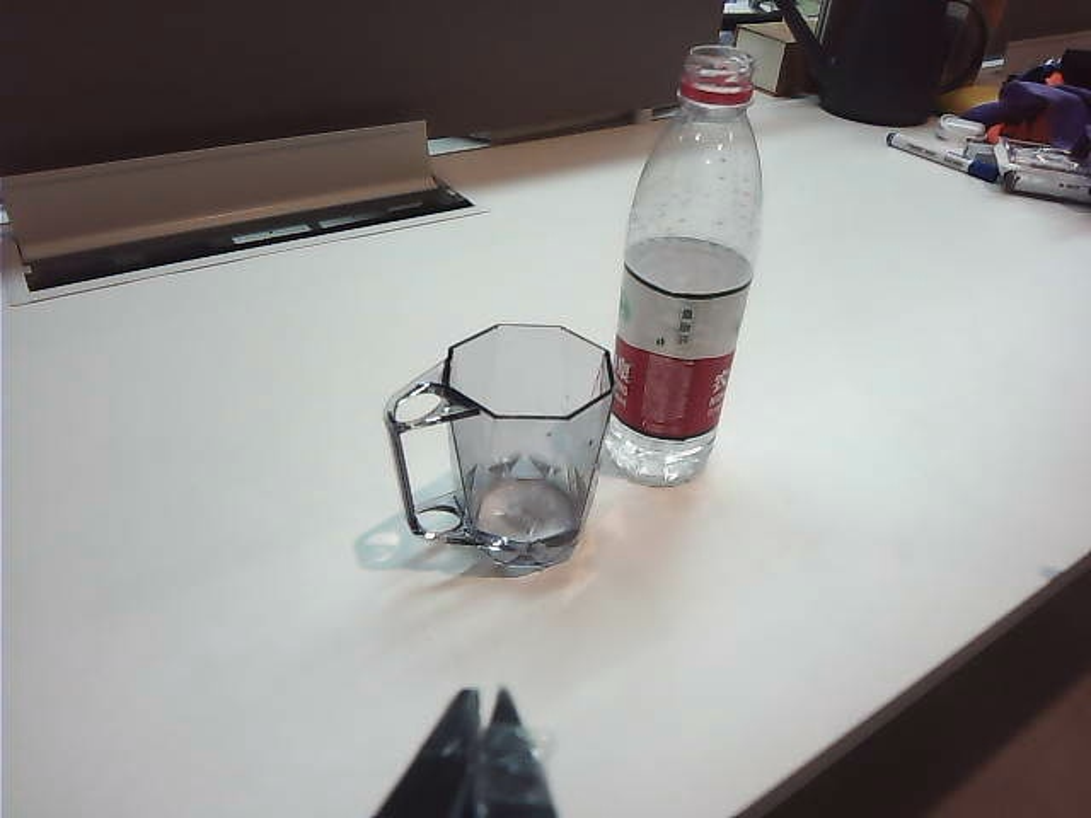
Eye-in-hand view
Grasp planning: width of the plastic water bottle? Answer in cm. about 6.2 cm
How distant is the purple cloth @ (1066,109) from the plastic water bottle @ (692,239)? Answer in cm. about 76.8 cm
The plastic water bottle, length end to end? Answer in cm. about 22.8 cm
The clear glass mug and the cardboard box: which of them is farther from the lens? the cardboard box
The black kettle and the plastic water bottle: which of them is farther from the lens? the black kettle
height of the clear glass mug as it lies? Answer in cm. about 10.2 cm
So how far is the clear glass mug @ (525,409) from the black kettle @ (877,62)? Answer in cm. about 85.8 cm
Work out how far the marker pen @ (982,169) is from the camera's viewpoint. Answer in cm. about 86.9 cm
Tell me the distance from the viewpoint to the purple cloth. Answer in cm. about 87.1 cm
